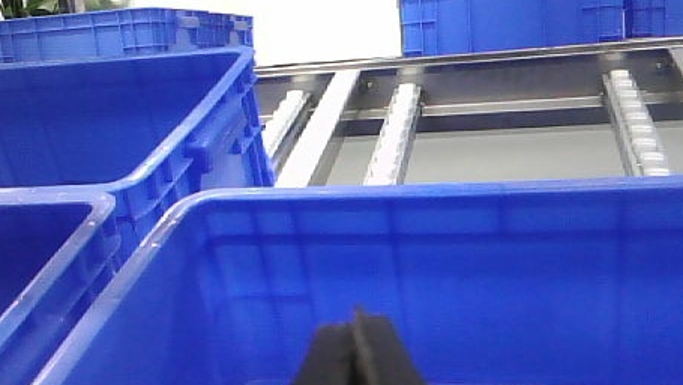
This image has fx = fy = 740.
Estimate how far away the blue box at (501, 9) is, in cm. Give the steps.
Physical size ≈ 41.4 cm
Edges: (401, 18), (621, 0)
Apparent size = √((621 − 401)² + (18 − 0)²) = 221 px
Distance from the camera = focal length × physical size / apparent size = 740 × 41.4 / 221 = 138.6 cm
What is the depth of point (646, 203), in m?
0.438
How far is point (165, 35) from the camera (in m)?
1.623
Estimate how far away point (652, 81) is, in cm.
106.4
